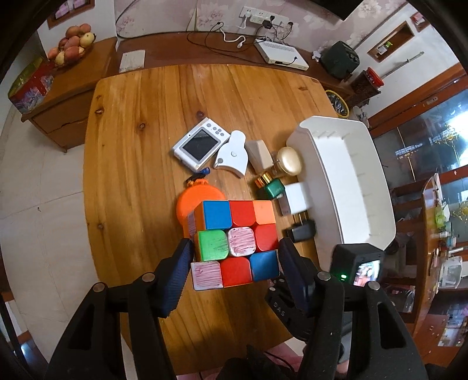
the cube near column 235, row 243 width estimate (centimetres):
1.8
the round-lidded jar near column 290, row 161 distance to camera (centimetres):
30.2
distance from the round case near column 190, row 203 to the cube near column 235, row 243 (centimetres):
14.9
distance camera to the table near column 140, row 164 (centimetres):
27.3
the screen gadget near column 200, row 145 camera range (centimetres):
28.3
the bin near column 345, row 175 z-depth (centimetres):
40.5
